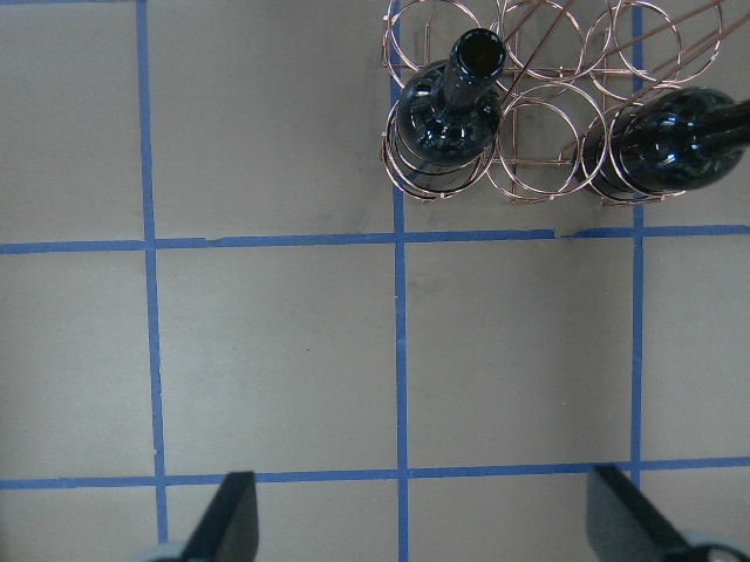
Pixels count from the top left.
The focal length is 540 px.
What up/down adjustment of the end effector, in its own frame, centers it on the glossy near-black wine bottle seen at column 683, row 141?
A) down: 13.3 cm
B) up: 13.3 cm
B
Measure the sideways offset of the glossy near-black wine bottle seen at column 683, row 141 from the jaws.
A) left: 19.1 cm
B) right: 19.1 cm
B
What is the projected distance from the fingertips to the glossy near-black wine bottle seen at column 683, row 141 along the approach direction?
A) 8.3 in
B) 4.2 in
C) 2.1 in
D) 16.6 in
A
